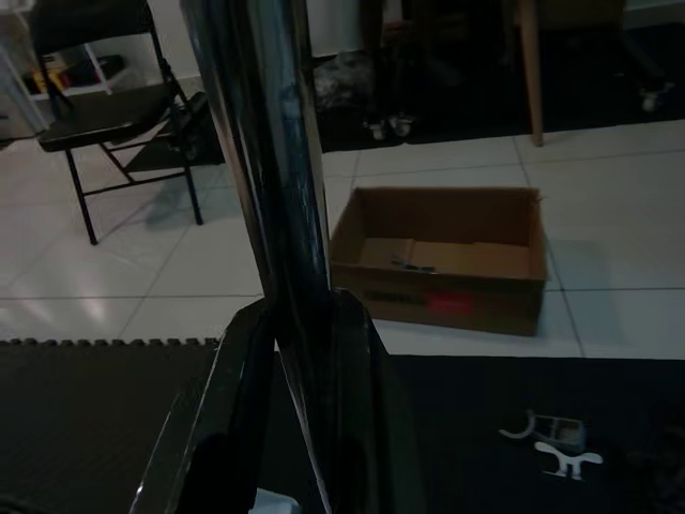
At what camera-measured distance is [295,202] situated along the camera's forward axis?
0.083m

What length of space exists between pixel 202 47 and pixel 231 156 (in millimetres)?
19

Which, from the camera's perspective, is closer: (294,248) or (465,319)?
(294,248)

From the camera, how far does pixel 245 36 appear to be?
69 mm

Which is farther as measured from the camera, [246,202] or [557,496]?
[557,496]

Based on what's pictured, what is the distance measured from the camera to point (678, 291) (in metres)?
0.926

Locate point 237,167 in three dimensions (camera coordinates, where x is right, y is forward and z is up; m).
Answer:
(-0.020, 0.082, 0.017)

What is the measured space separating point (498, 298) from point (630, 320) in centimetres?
29.8

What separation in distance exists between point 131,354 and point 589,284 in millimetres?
1108

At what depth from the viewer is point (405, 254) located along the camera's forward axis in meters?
1.159

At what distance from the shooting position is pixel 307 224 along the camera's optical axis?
0.280ft

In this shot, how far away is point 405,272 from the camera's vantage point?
0.885m

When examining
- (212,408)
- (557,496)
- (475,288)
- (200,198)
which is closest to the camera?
(212,408)

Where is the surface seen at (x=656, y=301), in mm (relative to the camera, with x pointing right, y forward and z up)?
(668, 919, -97)

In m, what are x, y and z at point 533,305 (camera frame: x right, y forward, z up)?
(0.373, 0.847, -0.098)

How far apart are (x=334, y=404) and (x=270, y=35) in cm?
6.0

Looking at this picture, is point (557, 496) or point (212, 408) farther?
point (557, 496)

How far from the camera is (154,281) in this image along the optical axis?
4.281ft

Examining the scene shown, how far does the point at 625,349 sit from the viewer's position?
2.805ft

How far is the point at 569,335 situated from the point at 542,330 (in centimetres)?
5.4

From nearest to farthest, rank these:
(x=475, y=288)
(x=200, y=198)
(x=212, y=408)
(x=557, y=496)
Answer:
1. (x=212, y=408)
2. (x=557, y=496)
3. (x=475, y=288)
4. (x=200, y=198)

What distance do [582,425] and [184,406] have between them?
0.838m

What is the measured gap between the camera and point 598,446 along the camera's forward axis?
2.399 feet
